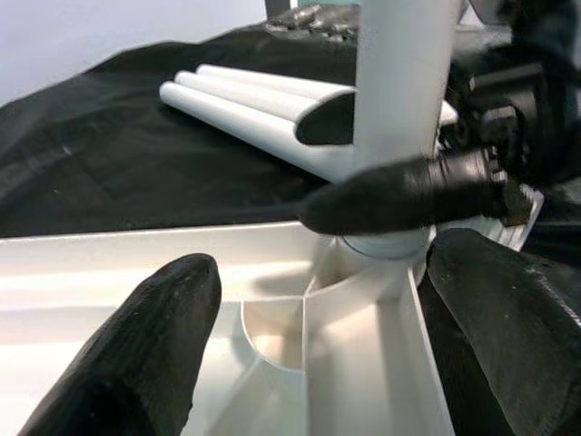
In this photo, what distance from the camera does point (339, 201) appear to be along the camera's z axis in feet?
0.51

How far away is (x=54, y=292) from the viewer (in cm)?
20.5

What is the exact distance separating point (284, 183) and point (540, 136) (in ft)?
0.57

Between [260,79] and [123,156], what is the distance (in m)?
0.15

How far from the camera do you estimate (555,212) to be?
0.23m

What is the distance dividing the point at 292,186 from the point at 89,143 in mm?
201

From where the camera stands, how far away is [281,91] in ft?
1.13

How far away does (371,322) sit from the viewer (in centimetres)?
18.8

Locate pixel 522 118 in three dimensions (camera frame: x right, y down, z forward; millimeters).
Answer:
(88, -39, 143)

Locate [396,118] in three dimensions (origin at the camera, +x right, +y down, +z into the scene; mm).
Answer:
(41, -40, 149)

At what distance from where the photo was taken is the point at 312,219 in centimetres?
16.6

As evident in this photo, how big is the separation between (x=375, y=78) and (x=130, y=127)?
0.941 ft

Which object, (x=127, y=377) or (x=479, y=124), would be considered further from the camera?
(x=479, y=124)

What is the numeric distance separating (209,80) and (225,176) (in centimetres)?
13.4

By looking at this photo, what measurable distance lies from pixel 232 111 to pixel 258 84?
56 mm

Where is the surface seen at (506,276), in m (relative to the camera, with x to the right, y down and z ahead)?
(0.043, 0.012, 0.075)

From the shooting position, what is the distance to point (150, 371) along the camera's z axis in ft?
0.21

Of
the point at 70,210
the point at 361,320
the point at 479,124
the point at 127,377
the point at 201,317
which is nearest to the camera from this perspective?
the point at 127,377

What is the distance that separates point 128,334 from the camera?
0.06m

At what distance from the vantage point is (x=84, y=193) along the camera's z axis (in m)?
0.29

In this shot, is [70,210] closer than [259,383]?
No

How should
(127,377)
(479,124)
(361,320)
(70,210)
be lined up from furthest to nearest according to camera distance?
1. (70,210)
2. (361,320)
3. (479,124)
4. (127,377)
